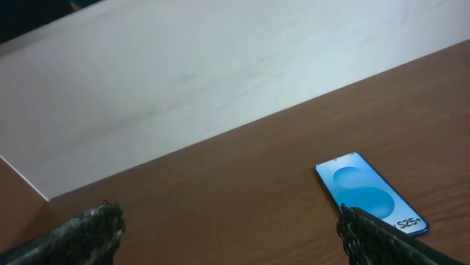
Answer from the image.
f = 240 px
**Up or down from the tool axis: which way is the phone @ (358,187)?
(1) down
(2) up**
1

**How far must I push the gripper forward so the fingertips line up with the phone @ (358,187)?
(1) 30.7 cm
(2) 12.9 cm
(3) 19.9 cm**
3

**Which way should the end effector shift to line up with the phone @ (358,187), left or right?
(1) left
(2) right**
2

